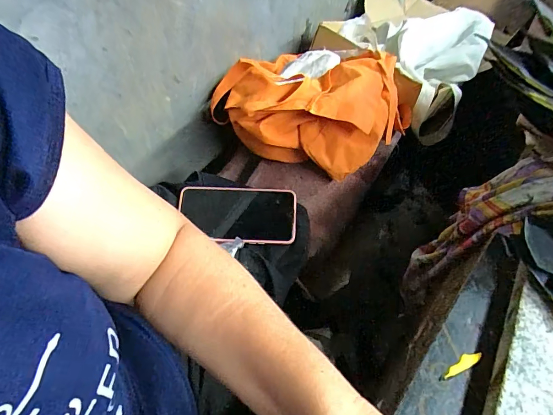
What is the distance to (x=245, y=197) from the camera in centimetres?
51.4

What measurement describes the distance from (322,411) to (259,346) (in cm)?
5.5

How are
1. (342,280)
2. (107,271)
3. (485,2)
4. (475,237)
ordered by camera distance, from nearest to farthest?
(107,271) → (475,237) → (342,280) → (485,2)

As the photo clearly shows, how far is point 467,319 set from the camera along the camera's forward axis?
0.972 ft

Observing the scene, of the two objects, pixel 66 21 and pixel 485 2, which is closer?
pixel 66 21

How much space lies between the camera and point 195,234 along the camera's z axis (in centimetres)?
30.9

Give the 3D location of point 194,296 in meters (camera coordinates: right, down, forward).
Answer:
(-0.059, 0.064, 0.262)

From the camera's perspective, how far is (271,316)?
0.25 m

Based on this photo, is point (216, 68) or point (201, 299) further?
point (216, 68)

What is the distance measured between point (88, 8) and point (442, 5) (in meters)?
0.96

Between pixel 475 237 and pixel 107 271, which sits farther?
pixel 475 237

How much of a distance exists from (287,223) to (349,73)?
23.5 centimetres

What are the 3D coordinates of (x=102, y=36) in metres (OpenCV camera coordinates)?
(-0.215, -0.211, 0.447)

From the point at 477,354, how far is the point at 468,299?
0.04 meters

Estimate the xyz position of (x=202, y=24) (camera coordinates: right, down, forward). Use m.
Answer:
(-0.110, -0.270, 0.535)

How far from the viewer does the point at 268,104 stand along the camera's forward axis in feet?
1.67

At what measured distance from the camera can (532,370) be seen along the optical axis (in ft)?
0.85

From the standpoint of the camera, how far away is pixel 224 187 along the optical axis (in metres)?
0.52

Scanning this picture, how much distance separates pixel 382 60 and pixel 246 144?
23.5cm

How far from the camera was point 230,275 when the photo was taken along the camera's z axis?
271 mm

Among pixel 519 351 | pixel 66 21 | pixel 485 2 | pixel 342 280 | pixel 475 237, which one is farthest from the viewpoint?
pixel 485 2

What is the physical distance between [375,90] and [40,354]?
47.4cm

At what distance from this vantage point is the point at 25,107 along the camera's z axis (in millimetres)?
161
